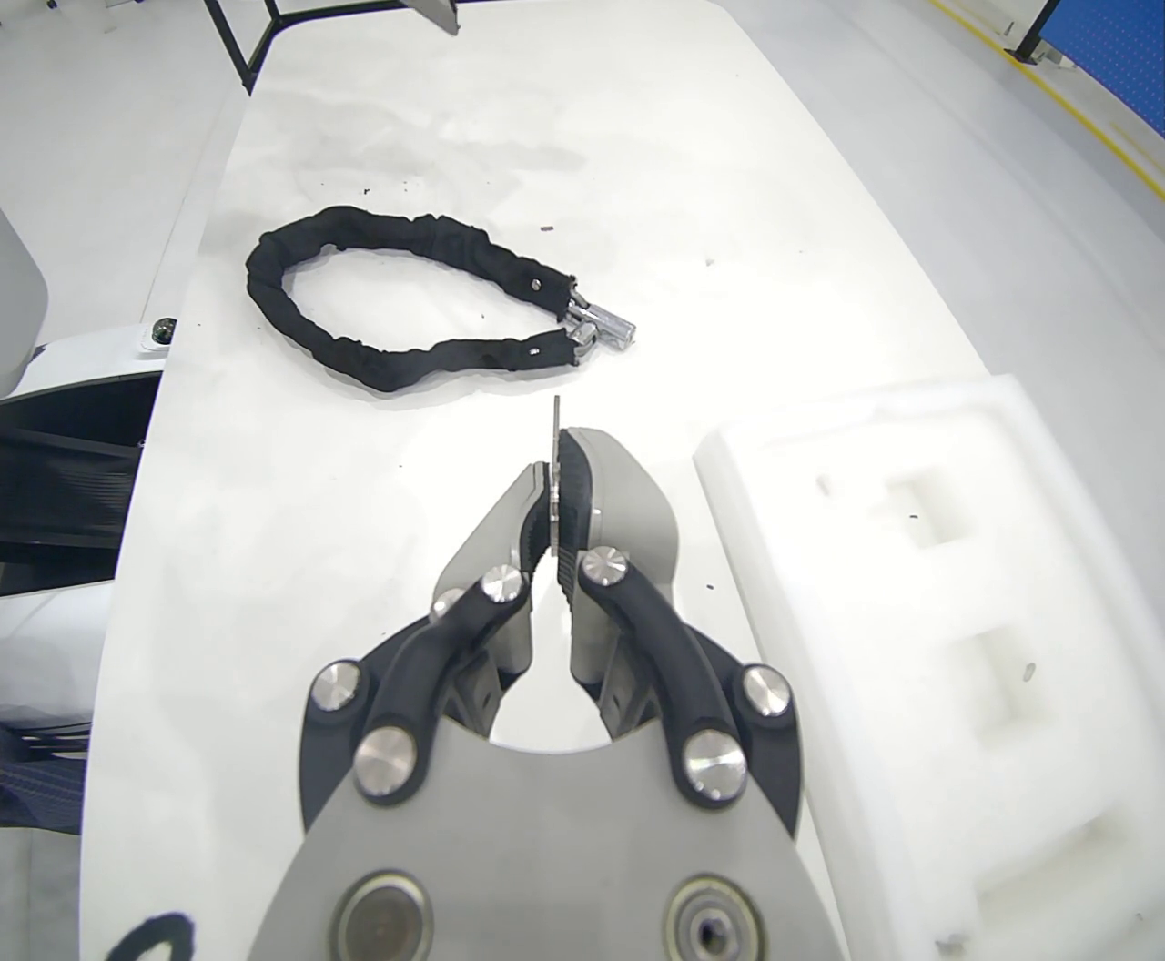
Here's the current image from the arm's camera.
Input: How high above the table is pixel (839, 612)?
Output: roughly 1.3 inches
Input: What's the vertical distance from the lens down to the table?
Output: roughly 9.7 inches
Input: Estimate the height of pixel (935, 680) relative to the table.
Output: roughly 1.2 inches
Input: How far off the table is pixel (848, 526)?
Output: roughly 1.3 inches
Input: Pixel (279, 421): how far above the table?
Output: roughly 0.0 inches
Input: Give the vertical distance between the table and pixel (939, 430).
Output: roughly 1.4 inches
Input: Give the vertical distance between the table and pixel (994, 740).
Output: roughly 1.3 inches
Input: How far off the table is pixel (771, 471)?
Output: roughly 1.5 inches
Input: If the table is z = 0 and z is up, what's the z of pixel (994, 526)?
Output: roughly 1.3 inches
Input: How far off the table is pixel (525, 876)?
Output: roughly 7.2 inches
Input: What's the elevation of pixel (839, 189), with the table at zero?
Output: roughly 0.0 inches
